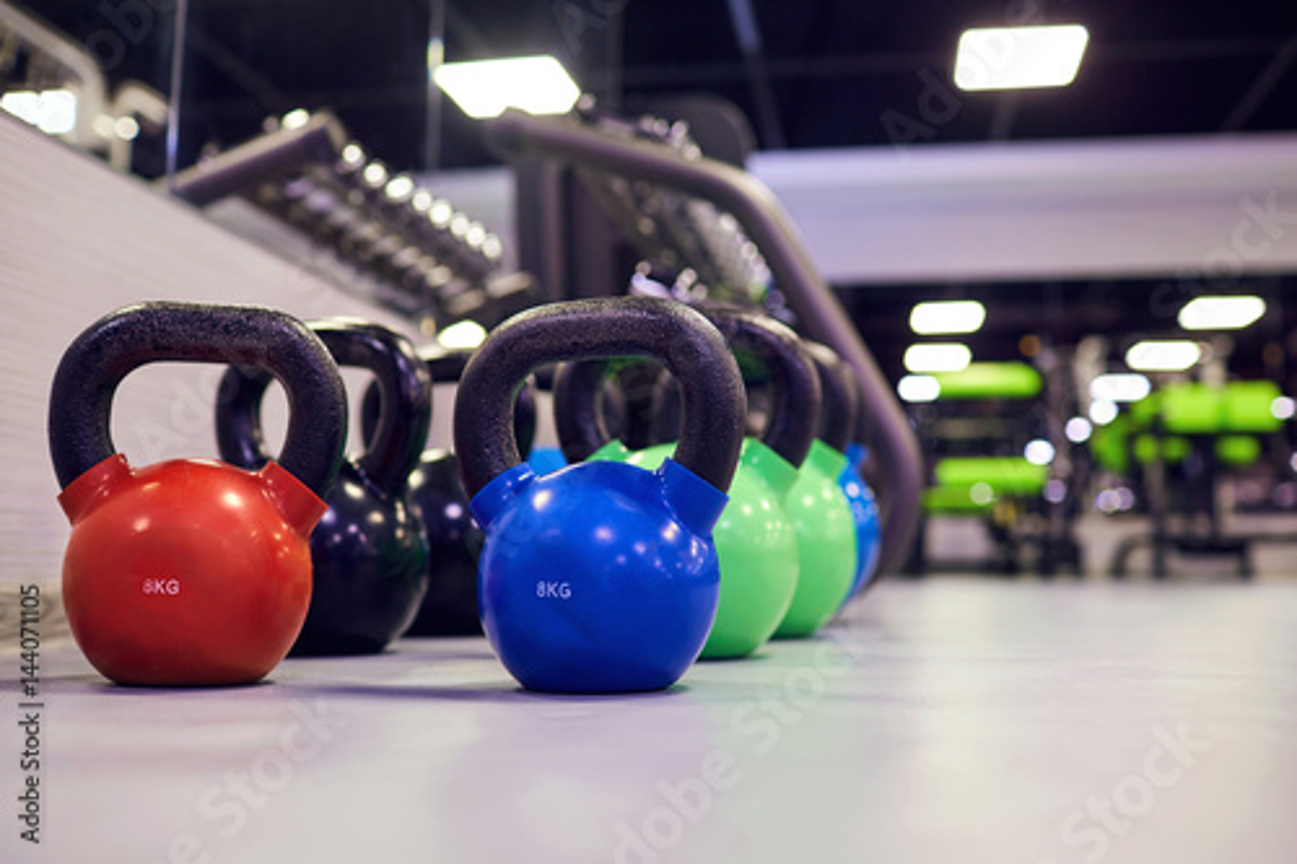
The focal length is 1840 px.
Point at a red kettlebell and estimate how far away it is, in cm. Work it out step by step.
Pixel: (190, 517)
Edges: (175, 683), (208, 307)
Apparent size = √((208 - 175)² + (683 - 307)²) = 377 px
True size ≈ 21.6 cm
Distance from the camera = focal length × true size / apparent size = 1840 × 21.6 / 377 = 105.4 cm
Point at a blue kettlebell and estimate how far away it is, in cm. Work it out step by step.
Pixel: (600, 522)
Edges: (590, 688), (610, 299)
Apparent size = √((610 - 590)² + (688 - 299)²) = 390 px
True size ≈ 22.0 cm
Distance from the camera = focal length × true size / apparent size = 1840 × 22.0 / 390 = 103.8 cm
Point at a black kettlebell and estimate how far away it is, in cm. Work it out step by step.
Pixel: (359, 496)
Edges: (338, 320), (369, 652)
Apparent size = √((369 - 338)² + (652 - 320)²) = 333 px
True size ≈ 22.5 cm
Distance from the camera = focal length × true size / apparent size = 1840 × 22.5 / 333 = 124.3 cm
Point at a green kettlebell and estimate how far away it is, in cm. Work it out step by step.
Pixel: (750, 489)
Edges: (701, 310), (774, 631)
Apparent size = √((774 - 701)² + (631 - 310)²) = 329 px
True size ≈ 22.4 cm
Distance from the camera = focal length × true size / apparent size = 1840 × 22.4 / 329 = 125.3 cm
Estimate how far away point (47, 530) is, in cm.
133.2
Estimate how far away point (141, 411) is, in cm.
142.4
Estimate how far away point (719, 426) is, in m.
1.031
